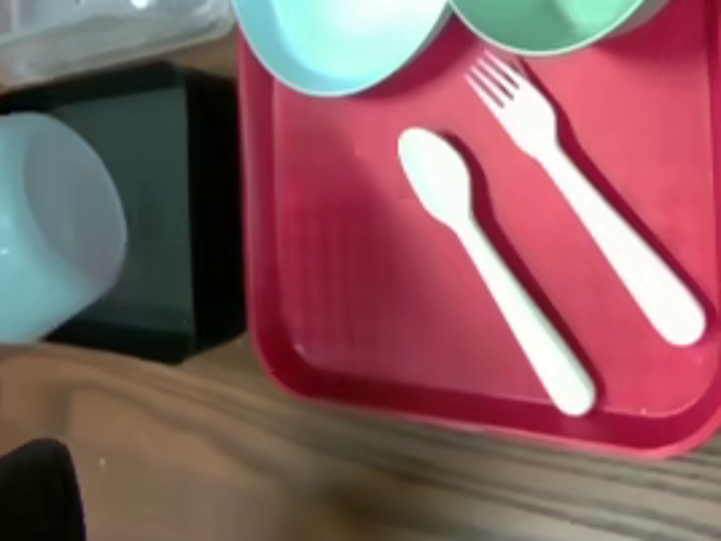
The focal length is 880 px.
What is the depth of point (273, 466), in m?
0.528
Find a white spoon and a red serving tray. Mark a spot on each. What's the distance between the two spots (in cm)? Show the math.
White spoon: at (439, 176), depth ≈ 42.9 cm
Red serving tray: at (380, 329), depth ≈ 46.6 cm
Difference across the image ≈ 8.9 cm
Depth difference = 46.6 - 42.9 = 3.7 cm
Total distance = √(difference across the image² + depth difference²) = √(8.9² + 3.7²) = 9.6 cm
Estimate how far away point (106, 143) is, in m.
0.633
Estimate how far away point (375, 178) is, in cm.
46.9
